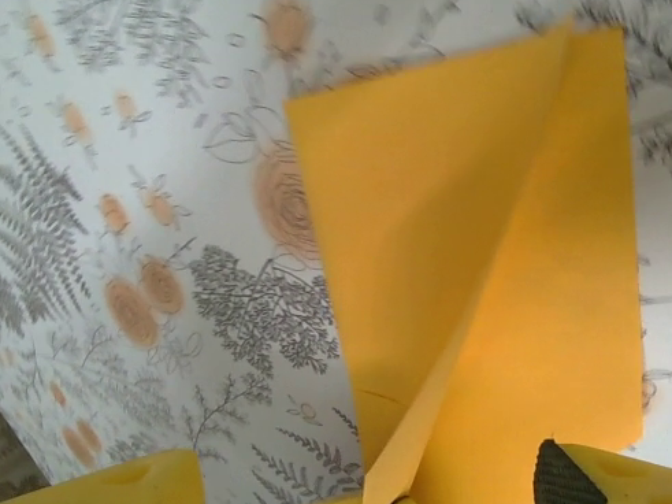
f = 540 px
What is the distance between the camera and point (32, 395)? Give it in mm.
About 444 millimetres
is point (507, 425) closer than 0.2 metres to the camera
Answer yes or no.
Yes
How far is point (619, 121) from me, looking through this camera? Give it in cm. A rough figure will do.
About 11 centimetres
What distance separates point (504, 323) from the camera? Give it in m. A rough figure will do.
About 0.14 metres
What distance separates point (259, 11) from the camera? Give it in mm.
About 157 millimetres
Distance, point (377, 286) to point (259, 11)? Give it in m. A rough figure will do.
About 0.09 metres
